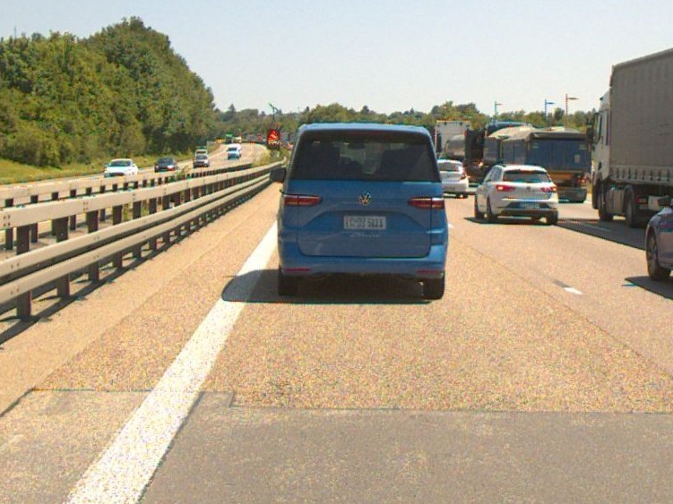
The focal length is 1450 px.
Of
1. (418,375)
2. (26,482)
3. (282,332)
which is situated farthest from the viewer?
(282,332)

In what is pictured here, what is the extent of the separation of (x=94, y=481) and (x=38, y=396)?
2362 millimetres

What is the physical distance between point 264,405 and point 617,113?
29.5 meters

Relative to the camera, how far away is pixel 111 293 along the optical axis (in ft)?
53.4

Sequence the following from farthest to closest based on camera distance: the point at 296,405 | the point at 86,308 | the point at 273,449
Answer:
the point at 86,308 → the point at 296,405 → the point at 273,449

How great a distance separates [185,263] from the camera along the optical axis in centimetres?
2050

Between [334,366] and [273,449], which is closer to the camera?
[273,449]

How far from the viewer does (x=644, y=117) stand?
112ft

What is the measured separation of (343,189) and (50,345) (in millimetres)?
4391

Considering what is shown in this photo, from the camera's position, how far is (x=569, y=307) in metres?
15.4

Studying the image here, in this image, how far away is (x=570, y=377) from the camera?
10.4 meters

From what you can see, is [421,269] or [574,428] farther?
[421,269]

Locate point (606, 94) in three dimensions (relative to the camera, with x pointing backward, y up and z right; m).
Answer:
(-39.30, 4.11, 7.39)

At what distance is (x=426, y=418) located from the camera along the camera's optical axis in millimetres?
8720

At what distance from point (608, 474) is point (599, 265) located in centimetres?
1463

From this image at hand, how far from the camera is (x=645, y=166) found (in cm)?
3395

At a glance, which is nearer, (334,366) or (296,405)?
(296,405)

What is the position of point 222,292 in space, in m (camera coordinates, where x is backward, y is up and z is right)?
(-16.32, -0.43, -1.27)

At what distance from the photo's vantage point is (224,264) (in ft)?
67.4

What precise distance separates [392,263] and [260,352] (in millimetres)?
3896

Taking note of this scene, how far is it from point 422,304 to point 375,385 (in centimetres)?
550

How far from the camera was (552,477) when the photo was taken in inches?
280

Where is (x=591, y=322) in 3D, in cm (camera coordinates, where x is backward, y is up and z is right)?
(-1394, -65, 246)
